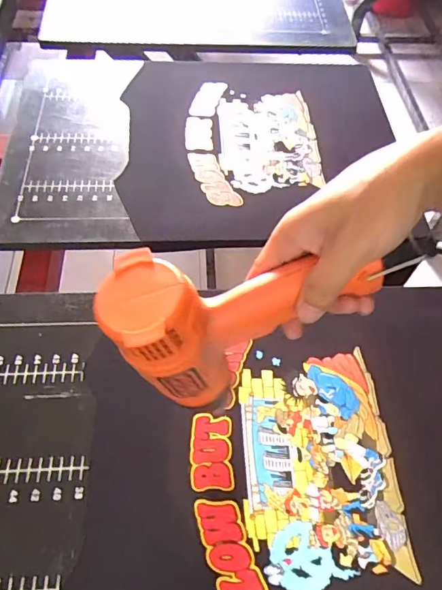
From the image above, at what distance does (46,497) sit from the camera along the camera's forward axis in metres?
0.426

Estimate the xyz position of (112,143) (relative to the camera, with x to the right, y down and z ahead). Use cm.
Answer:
(-16.7, -23.3, 69.7)

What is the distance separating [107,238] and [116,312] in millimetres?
339

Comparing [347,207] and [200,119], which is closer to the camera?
[347,207]

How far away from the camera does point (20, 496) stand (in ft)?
1.394

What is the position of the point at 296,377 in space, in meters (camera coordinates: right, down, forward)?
(0.083, 0.092, 0.501)

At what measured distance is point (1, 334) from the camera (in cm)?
51.0

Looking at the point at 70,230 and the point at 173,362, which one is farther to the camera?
the point at 70,230

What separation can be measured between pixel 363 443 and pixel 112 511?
25.7cm

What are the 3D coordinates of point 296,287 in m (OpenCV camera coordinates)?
(0.050, -0.005, 0.298)

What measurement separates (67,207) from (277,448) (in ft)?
1.361

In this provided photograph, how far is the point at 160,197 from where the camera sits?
0.644 m

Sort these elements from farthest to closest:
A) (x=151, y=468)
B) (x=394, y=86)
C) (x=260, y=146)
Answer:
(x=394, y=86) → (x=260, y=146) → (x=151, y=468)

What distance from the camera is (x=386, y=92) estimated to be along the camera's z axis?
2.303m

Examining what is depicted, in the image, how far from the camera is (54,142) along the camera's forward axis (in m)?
0.690

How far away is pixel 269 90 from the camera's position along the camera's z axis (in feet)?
2.585

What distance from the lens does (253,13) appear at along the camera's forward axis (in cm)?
119.2

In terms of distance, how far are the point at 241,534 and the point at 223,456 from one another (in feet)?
0.234

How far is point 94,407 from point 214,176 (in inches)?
14.63

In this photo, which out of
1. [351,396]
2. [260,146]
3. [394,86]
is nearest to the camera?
[351,396]

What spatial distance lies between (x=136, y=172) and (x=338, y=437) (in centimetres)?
45.9

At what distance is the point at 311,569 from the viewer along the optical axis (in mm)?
406

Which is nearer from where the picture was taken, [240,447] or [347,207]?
[347,207]
